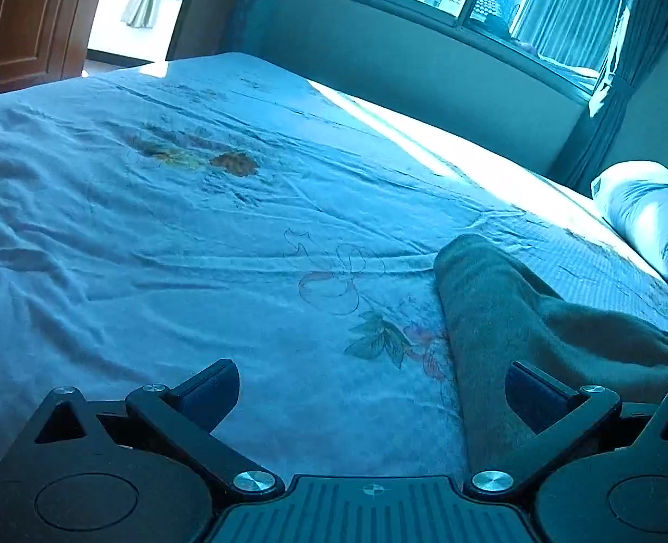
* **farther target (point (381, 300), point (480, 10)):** Point (480, 10)
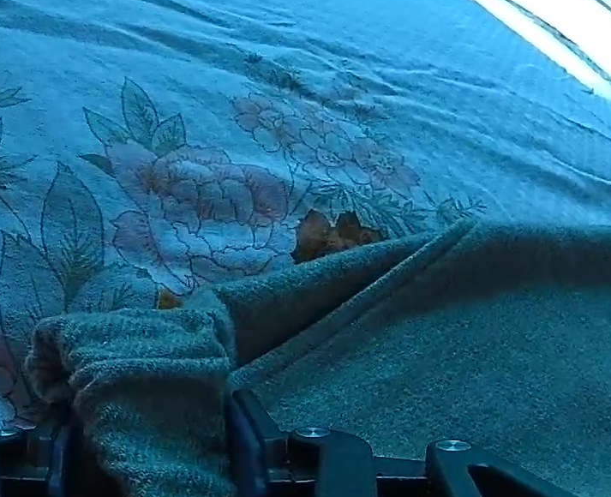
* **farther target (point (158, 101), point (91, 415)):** Point (158, 101)
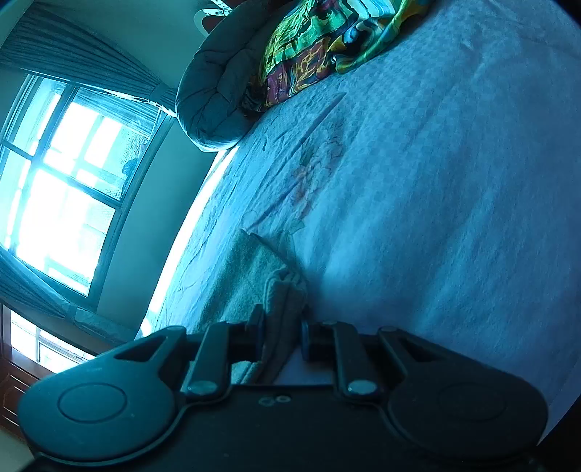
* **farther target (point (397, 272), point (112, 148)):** Point (112, 148)
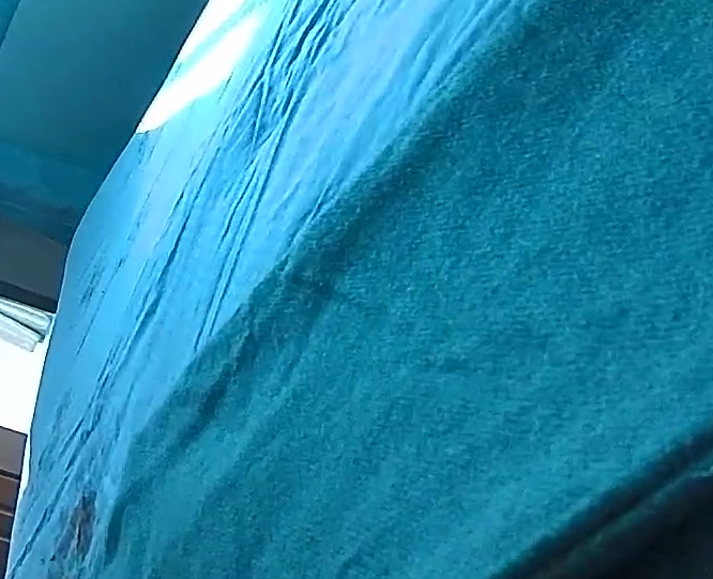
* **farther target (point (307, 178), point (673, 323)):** Point (307, 178)
